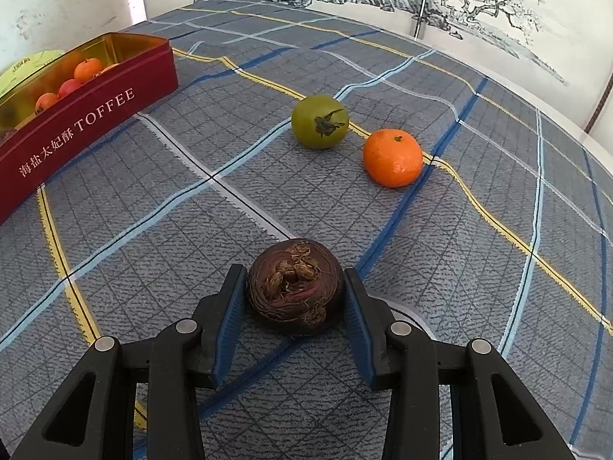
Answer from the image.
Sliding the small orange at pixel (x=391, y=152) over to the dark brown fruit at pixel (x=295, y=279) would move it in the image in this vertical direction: down.
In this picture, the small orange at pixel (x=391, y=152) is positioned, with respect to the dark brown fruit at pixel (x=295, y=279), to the right.
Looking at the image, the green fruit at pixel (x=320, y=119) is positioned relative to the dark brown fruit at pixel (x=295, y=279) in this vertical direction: up.
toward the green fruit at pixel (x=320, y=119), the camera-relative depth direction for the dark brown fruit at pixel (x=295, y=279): farther
